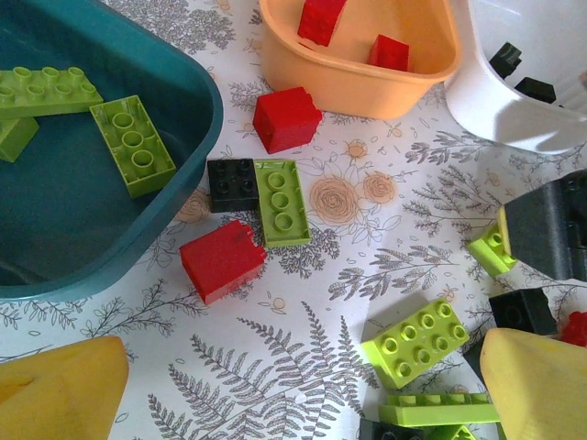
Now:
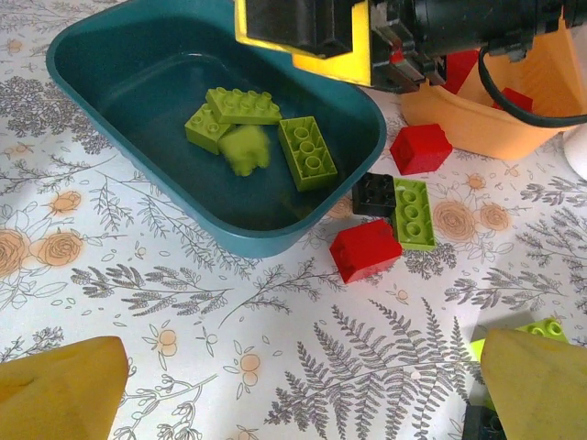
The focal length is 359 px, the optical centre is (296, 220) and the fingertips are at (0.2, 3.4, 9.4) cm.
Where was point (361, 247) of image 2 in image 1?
[210, 265]
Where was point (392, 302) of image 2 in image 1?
[266, 316]
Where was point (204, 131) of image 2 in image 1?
out of view
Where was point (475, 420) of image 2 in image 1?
[368, 438]
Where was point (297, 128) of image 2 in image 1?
[117, 114]
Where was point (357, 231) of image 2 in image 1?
[204, 243]
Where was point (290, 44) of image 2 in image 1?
out of view
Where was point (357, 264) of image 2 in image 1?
[208, 286]
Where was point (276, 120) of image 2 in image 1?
[91, 105]
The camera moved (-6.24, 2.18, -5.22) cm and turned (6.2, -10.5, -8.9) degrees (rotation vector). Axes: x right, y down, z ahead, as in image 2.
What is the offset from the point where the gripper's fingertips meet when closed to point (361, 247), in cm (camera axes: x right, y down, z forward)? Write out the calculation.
Match in image 1: (210, 265)
Lens distortion: small
Without the rotation = (210, 265) rotated by (-6.2, 10.5, 8.9) degrees = (267, 294)
Disparity in x = 267 − 361 = -94 px
Pixels from centre = 267 − 296 = -29 px
Depth = (focal length × move right − pixels from centre × move ahead) ÷ disparity = (359 × (-6.24) − (-29) × (-5.22)) ÷ (-94) = (-2240.16 − 151.38) ÷ (-94) = -2391.54 ÷ (-94) = 25.4 cm
Right of the camera = (x − centre x) × depth ÷ focal length = (361 − 296) × 25.4 ÷ 359 = 4.6 cm
Down from the camera = (y − centre y) × depth ÷ focal length = (247 − 220) × 25.4 ÷ 359 = 1.9 cm
Offset = (right, down, depth) − fingertips = (4.6, 1.9, 25.4) − (0.2, 3.4, 9.4) = (4.4, -1.5, 16.0) cm
Between the fingers? no
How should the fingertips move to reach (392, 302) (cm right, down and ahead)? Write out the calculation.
Match in image 1: (266, 316)
Lens distortion: small
Without the rotation = (266, 316) rotated by (-6.2, 10.5, 8.9) degrees = (314, 358)
Disparity in x = 314 − 392 = -78 px
Pixels from centre = 314 − 296 = 18 px
Depth = (focal length × move right − pixels from centre × move ahead) ÷ disparity = (359 × (-6.24) − 18 × (-5.22)) ÷ (-78) = (-2240.16 − (-93.96)) ÷ (-78) = -2146.2 ÷ (-78) = 27.5 cm
Right of the camera = (x − centre x) × depth ÷ focal length = (392 − 296) × 27.5 ÷ 359 = 7.4 cm
Down from the camera = (y − centre y) × depth ÷ focal length = (302 − 220) × 27.5 ÷ 359 = 6.3 cm
Offset = (right, down, depth) − fingertips = (7.4, 6.3, 27.5) − (0.2, 3.4, 9.4) = (7.2, 2.9, 18.1) cm
Between the fingers? no
